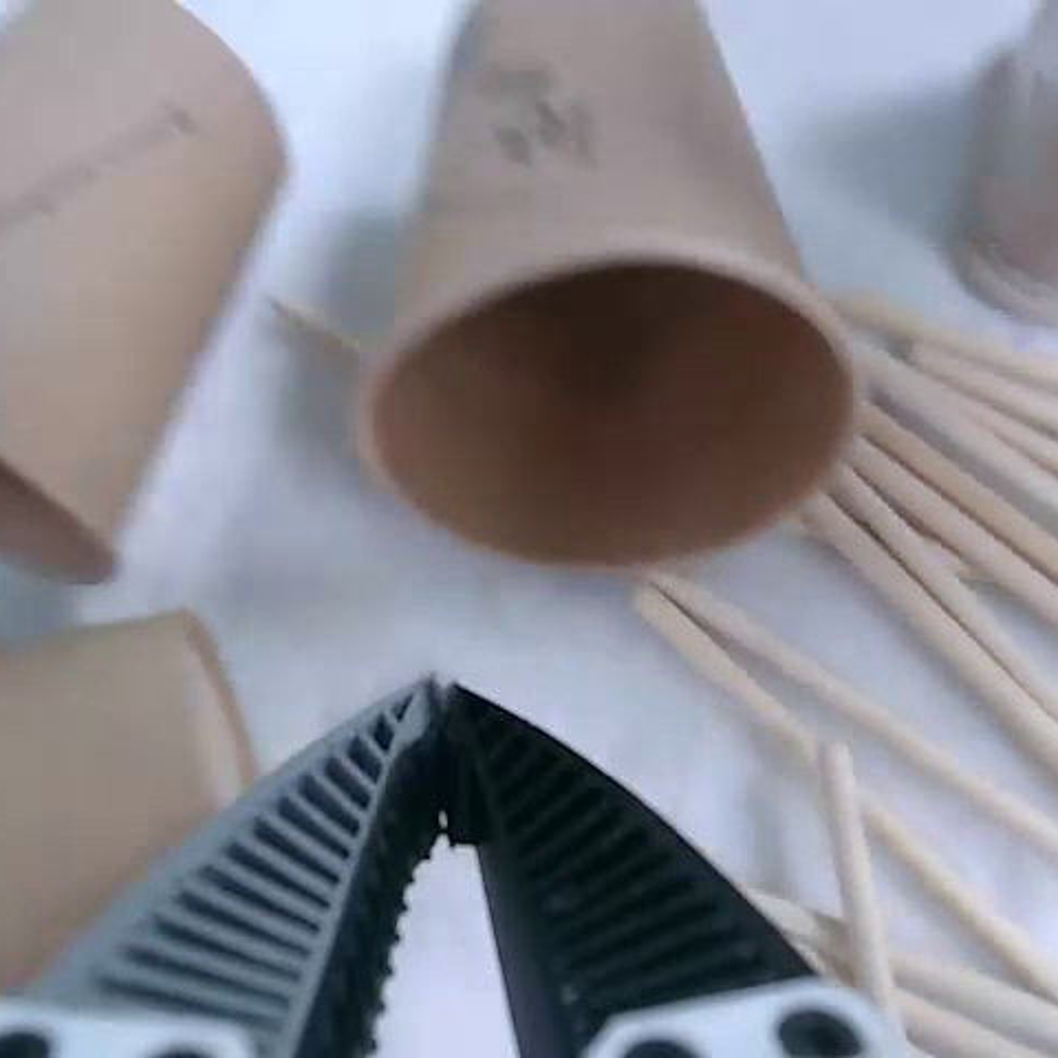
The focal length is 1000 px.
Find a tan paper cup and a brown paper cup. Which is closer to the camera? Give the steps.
Tan paper cup: pixel (611, 384), depth ≈ 17.5 cm
Brown paper cup: pixel (18, 258), depth ≈ 12.5 cm
Compare the depths: 12.5 < 17.5
Closer to the camera: brown paper cup
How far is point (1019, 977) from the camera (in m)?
0.150
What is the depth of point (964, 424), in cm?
17.2
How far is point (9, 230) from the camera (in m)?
0.126
